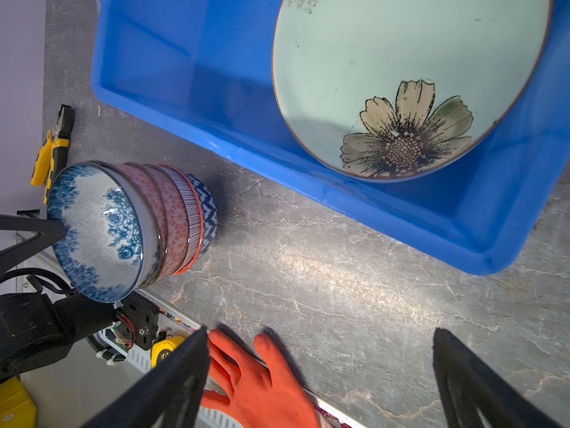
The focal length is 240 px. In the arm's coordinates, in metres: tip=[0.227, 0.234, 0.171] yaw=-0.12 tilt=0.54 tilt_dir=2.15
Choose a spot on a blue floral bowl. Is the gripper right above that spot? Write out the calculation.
Blue floral bowl: pixel (100, 225)
Going straight down, the gripper lands at: (374, 248)
Offset right in the image ≈ -0.268 m
Offset up in the image ≈ 0.022 m
Image right, in the arm's axes = (cos(yaw), sin(yaw)) = (cos(-0.12), sin(-0.12)) = (0.993, -0.120)
Image up, in the arm's axes = (-sin(yaw), cos(yaw)) = (0.120, 0.993)
Move = offset right × image right + offset up × image up = -0.268 × (0.993, -0.120) + 0.022 × (0.120, 0.993) = (-0.263, 0.054) m
New position = tip + move = (0.227, 0.234) + (-0.263, 0.054) = (-0.036, 0.288) m
Length of the move = √((-0.263)² + 0.054²) = 0.268 m
Lined up (within 0.02 m)? 0.268 ≥ 0.02, so no
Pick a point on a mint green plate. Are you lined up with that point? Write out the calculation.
Mint green plate: pixel (381, 74)
Going straight down, the gripper lands at: (374, 248)
Offset right in the image ≈ 0.009 m
Offset up in the image ≈ 0.145 m
Image right, in the arm's axes = (cos(yaw), sin(yaw)) = (cos(-0.12), sin(-0.12)) = (0.993, -0.120)
Image up, in the arm's axes = (-sin(yaw), cos(yaw)) = (0.120, 0.993)
Move = offset right × image right + offset up × image up = 0.009 × (0.993, -0.120) + 0.145 × (0.120, 0.993) = (0.026, 0.143) m
New position = tip + move = (0.227, 0.234) + (0.026, 0.143) = (0.253, 0.377) m
Length of the move = √(0.026² + 0.143²) = 0.145 m
Lined up (within 0.02 m)? 0.145 ≥ 0.02, so no
